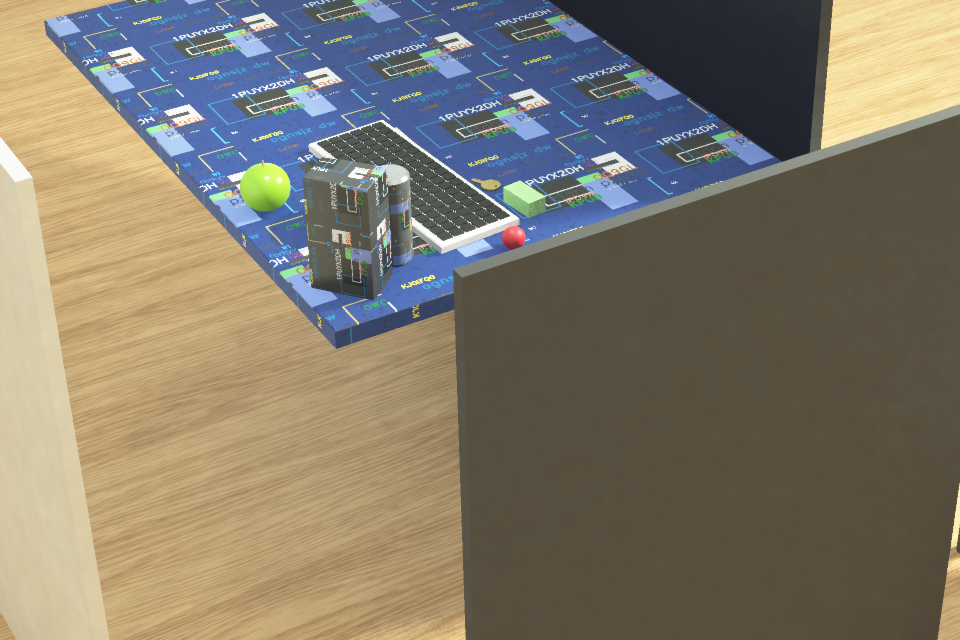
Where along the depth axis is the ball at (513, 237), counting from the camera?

9.0 ft.

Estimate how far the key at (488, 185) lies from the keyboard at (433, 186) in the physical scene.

0.3 ft.

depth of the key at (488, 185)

9.5 ft.

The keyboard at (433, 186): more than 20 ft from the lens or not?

No.

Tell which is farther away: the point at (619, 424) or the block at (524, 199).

The block at (524, 199).

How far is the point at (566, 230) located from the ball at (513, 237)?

0.3 ft.

